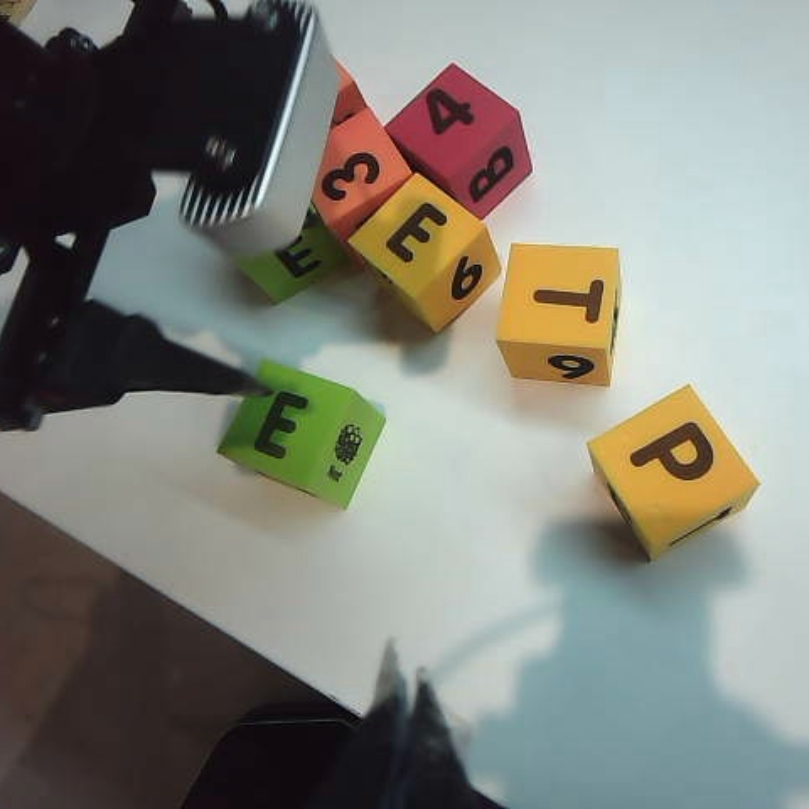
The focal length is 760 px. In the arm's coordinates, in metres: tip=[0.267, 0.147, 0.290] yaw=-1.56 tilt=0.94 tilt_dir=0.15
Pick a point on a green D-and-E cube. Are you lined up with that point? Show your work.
Green D-and-E cube: pixel (310, 433)
Going straight down, the gripper lands at: (581, 706)
Offset right in the picture: about -0.116 m
Offset up in the picture: about 0.112 m
Picture right, in the arm's axes = (cos(yaw), sin(yaw)) = (cos(-1.56), sin(-1.56)) = (0.011, -1.000)
Picture up, in the arm's axes = (-sin(yaw), cos(yaw)) = (1.000, 0.011)
Move = offset right * picture right + offset up * picture up = -0.116 * (0.011, -1.000) + 0.112 * (1.000, 0.011) = (0.111, 0.117) m
Target = tip + move = (0.267, 0.147) + (0.111, 0.117) = (0.378, 0.264) m
Length of the move = sqrt(0.111^2 + 0.117^2) = 0.161 m
Lined up (within 0.02 m)? 0.161 >= 0.02, so no
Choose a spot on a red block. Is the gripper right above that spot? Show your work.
Red block: pixel (460, 135)
Going straight down, the gripper lands at: (581, 706)
Offset right in the picture: about -0.047 m
Offset up in the picture: about 0.265 m
Picture right, in the arm's axes = (cos(yaw), sin(yaw)) = (cos(-1.56), sin(-1.56)) = (0.011, -1.000)
Picture up, in the arm's axes = (-sin(yaw), cos(yaw)) = (1.000, 0.011)
Move = offset right * picture right + offset up * picture up = -0.047 * (0.011, -1.000) + 0.265 * (1.000, 0.011) = (0.264, 0.050) m
Target = tip + move = (0.267, 0.147) + (0.264, 0.050) = (0.531, 0.197) m
Length of the move = sqrt(0.264^2 + 0.050^2) = 0.269 m
Lined up (within 0.02 m)? 0.269 >= 0.02, so no
